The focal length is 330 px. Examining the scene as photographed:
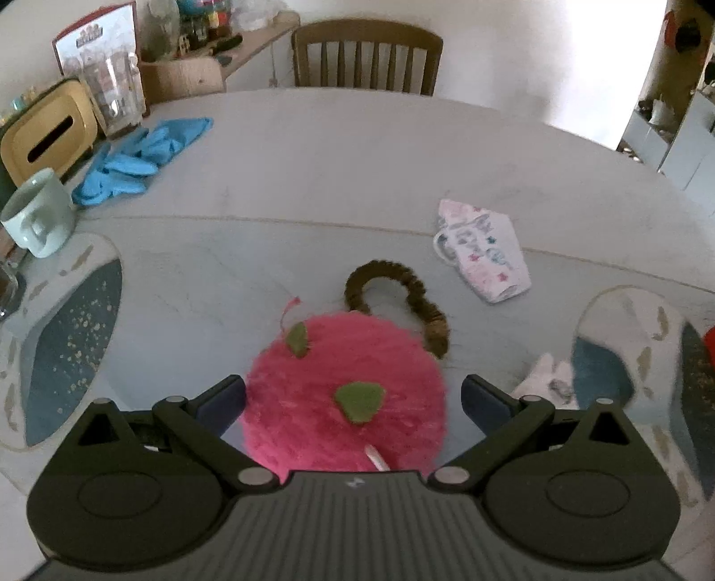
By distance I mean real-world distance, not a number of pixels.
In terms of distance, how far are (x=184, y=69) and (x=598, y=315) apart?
26.94 inches

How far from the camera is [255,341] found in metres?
0.214

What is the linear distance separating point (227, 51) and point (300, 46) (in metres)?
0.333

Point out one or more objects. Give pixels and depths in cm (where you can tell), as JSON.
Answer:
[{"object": "grey table", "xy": [340, 170], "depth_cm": 31.7}, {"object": "wooden chair", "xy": [367, 31], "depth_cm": 76.6}, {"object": "small patterned white cloth", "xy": [483, 250], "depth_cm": 25.6}, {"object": "clear jar", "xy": [114, 96]}, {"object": "brown scrunchie", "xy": [416, 295], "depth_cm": 22.1}, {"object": "yellow tissue box", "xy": [49, 130]}]

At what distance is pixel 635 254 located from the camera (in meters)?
0.272

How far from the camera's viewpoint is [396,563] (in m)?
0.039

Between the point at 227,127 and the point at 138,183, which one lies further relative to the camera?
the point at 227,127

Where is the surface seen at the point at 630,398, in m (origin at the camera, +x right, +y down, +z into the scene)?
(0.215, 0.077, 0.186)

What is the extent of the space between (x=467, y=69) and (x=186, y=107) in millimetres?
916

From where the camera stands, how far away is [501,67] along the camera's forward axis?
85.0cm

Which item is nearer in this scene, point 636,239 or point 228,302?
point 228,302

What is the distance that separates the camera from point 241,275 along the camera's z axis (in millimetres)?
245

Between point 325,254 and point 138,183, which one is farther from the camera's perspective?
point 138,183

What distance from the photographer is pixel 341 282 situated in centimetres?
24.1

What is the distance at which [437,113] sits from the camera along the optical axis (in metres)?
0.402

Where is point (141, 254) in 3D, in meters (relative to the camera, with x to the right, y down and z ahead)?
(-0.191, -0.040, 0.258)

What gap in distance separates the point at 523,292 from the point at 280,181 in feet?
0.789

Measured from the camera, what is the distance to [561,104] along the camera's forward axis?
2.961 feet
